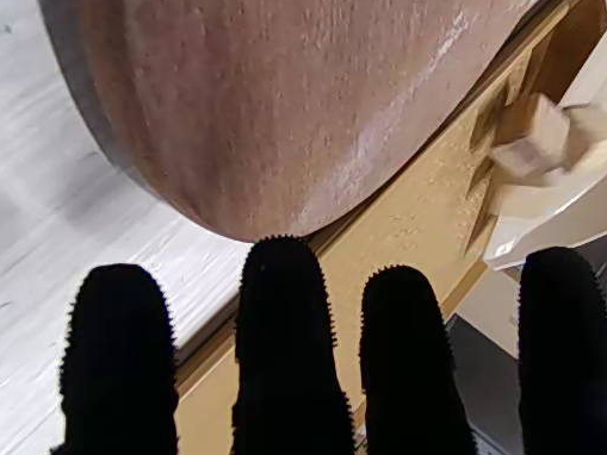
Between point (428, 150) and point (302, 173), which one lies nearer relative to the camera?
point (302, 173)

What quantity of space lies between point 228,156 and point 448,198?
23.4cm

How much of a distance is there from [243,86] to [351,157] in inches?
2.87

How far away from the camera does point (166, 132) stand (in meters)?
0.134

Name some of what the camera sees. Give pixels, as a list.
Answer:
- tray [409,211]

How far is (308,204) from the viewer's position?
204mm

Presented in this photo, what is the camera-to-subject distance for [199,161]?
5.79 inches

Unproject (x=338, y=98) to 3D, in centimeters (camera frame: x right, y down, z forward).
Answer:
(1.0, -3.6, 18.3)

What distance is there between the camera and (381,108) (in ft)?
0.686

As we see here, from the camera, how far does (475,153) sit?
35.8cm

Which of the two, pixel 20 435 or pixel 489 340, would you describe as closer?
pixel 20 435

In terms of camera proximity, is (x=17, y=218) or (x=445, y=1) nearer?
(x=17, y=218)

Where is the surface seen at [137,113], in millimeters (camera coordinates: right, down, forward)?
(-32, -22, 128)

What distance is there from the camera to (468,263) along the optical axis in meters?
0.506

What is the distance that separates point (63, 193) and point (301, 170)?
0.221ft

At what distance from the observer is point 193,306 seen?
0.213 meters

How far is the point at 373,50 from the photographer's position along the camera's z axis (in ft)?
0.609
